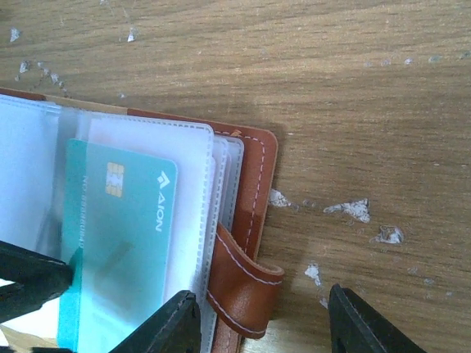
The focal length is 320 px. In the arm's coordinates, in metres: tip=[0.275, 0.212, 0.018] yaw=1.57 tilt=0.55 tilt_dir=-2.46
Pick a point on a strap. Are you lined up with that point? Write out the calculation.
Strap: at (242, 288)
Where the gripper would land: (265, 308)
Offset right in the image ≈ -0.005 m
Offset up in the image ≈ 0.006 m
Image right, in the arm's axes = (cos(yaw), sin(yaw)) = (cos(1.57), sin(1.57)) = (0.001, 1.000)
Image up, in the arm's axes = (-sin(yaw), cos(yaw)) = (-1.000, 0.001)
Move = offset right · image right + offset up · image up = -0.005 · (0.001, 1.000) + 0.006 · (-1.000, 0.001) = (-0.006, -0.005) m
Goal = tip + move = (0.275, 0.212) + (-0.006, -0.005) = (0.269, 0.207) m
Distance to move = √((-0.006)² + (-0.005)²) = 0.008 m
Lined up (within 0.02 m)? 0.008 < 0.02, so yes
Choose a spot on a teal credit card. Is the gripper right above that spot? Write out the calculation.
Teal credit card: at (119, 192)
Where the gripper would land: (265, 308)
Offset right in the image ≈ -0.048 m
Offset up in the image ≈ 0.035 m
Image right, in the arm's axes = (cos(yaw), sin(yaw)) = (cos(1.57), sin(1.57)) = (0.001, 1.000)
Image up, in the arm's axes = (-sin(yaw), cos(yaw)) = (-1.000, 0.001)
Move = offset right · image right + offset up · image up = -0.048 · (0.001, 1.000) + 0.035 · (-1.000, 0.001) = (-0.035, -0.048) m
Goal = tip + move = (0.275, 0.212) + (-0.035, -0.048) = (0.240, 0.164) m
Distance to move = √((-0.035)² + (-0.048)²) = 0.059 m
Lined up (within 0.02 m)? 0.059 ≥ 0.02, so no
